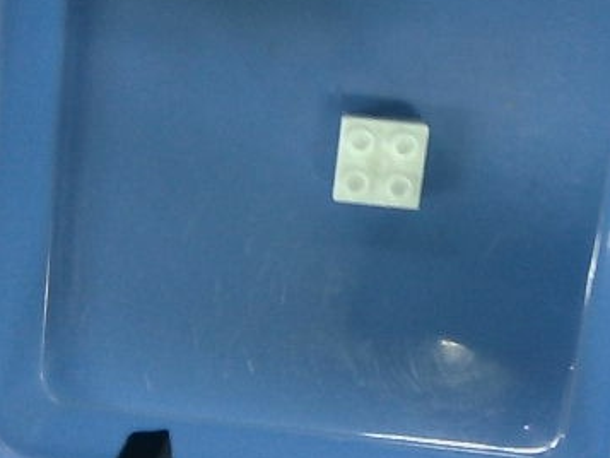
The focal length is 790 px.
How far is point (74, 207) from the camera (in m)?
0.318
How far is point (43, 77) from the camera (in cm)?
30.4
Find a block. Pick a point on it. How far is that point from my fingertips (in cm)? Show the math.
Where the fingertips would meet: pixel (417, 439), depth ~ 16.0 cm
Block: pixel (380, 151), depth ~ 29.2 cm
Forward = object depth - fingertip depth = 29.2 - 16.0 = 13.2 cm
Right of the fingertips ~ -0.4 cm
Down from the fingertips ~ -5.9 cm
Straight-line distance = sqrt(forward**2 + right**2 + down**2) = sqrt(13.2**2 + (-0.4)**2 + (-5.9)**2) = 14.5 cm
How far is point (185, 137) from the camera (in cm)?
31.3
